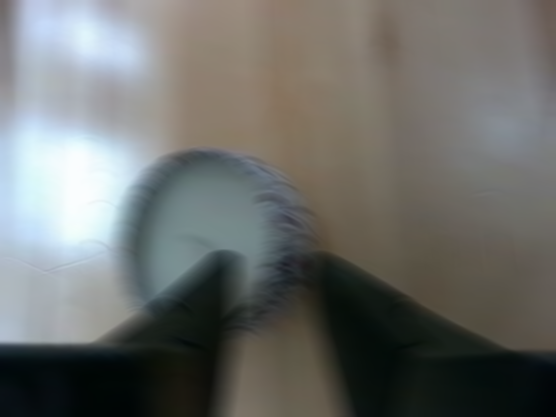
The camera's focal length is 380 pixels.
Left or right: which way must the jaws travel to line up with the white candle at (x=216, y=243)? left
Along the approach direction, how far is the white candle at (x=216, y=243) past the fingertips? 0.009 meters
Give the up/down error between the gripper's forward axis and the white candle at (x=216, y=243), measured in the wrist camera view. 0.006 meters up
